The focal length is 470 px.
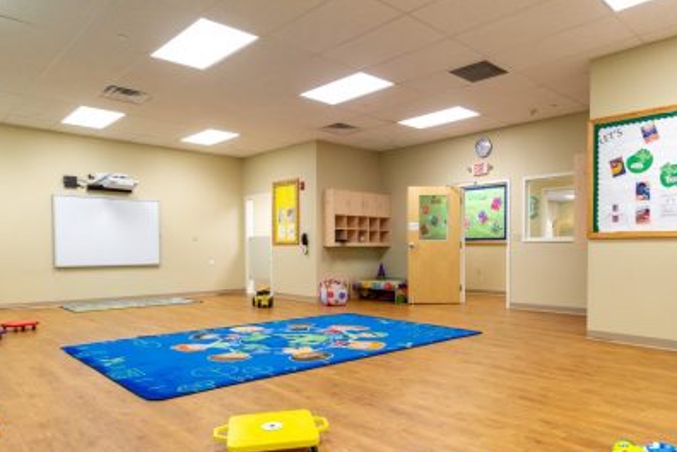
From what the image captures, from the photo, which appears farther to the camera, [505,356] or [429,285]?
[429,285]

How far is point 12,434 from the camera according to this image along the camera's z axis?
2.54m

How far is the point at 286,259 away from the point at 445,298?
10.4 feet

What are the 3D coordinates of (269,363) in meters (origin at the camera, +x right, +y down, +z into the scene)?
(-0.55, 1.13, 3.85)

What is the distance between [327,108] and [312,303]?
3.37 metres

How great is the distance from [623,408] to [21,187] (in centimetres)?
882

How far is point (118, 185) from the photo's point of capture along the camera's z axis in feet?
28.9

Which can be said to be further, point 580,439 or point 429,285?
point 429,285

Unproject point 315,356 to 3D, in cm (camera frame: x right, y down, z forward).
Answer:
(-19, 115, 407)

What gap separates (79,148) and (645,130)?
8.44 m

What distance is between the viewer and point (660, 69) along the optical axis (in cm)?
433

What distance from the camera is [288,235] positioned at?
9206 millimetres

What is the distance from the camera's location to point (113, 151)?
8985 millimetres

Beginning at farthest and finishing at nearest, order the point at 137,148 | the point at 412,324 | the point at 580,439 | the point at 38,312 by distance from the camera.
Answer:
the point at 137,148 > the point at 38,312 > the point at 412,324 > the point at 580,439

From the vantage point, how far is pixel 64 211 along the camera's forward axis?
27.6 ft

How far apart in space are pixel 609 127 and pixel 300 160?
5561mm

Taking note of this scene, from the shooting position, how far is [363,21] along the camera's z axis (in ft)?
13.9

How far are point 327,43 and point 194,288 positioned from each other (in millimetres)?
6515

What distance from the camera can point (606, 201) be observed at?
4628 millimetres

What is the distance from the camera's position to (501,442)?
217 cm

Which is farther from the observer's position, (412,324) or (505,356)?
(412,324)

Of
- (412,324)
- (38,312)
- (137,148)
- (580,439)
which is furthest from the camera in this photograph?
(137,148)

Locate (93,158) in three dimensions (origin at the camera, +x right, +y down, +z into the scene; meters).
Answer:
(-4.18, -1.12, 8.78)
